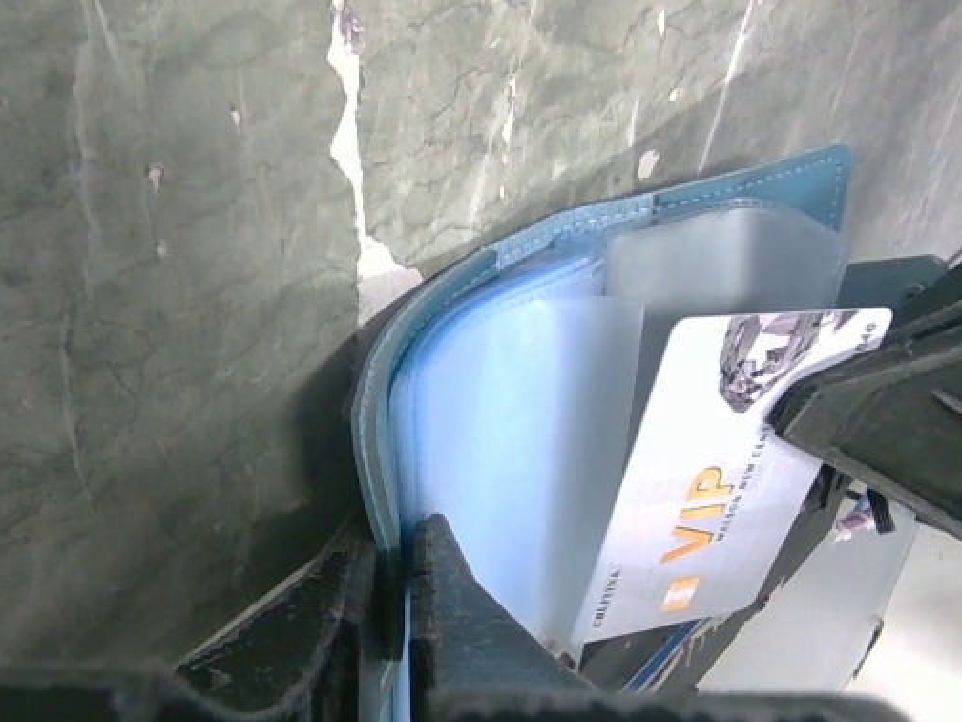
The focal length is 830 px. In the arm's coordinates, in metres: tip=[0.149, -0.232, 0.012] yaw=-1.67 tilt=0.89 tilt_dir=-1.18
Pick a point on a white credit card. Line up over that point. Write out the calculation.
White credit card: at (716, 480)
Going straight down, the gripper lands at: (365, 501)
Gap right in the picture: about 0.064 m
Gap up in the picture: about -0.007 m (measured in the arm's xy plane; from this camera angle, the point appears above the landing spot)
Picture right, in the arm's axes = (cos(yaw), sin(yaw)) = (cos(-1.67), sin(-1.67)) = (-0.099, -0.995)
Picture up, in the arm's axes = (-sin(yaw), cos(yaw)) = (0.995, -0.099)
Move = gap right * picture right + gap up * picture up = 0.064 * (-0.099, -0.995) + (-0.007) * (0.995, -0.099) = (-0.013, -0.063) m
Goal = tip + move = (0.149, -0.232) + (-0.013, -0.063) = (0.136, -0.295) m
Distance to move = sqrt((-0.013)^2 + (-0.063)^2) = 0.064 m
Lined up to begin with (within 0.02 m)? 0.064 >= 0.02, so no
